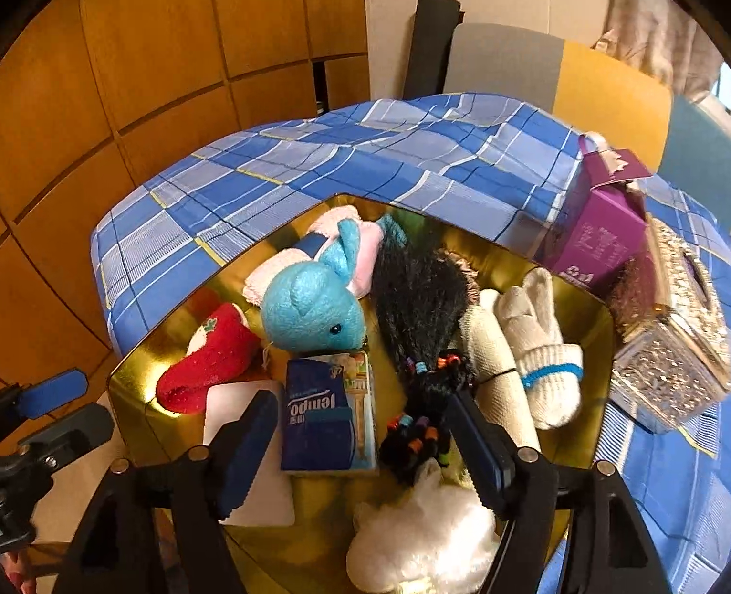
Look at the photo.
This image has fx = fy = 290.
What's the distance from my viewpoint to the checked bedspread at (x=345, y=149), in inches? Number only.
17.6

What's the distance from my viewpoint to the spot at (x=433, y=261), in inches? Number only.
8.0

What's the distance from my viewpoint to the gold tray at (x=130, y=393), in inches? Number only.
6.5

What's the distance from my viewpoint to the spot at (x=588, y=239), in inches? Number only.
7.2

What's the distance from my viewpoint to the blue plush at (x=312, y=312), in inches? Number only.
6.4

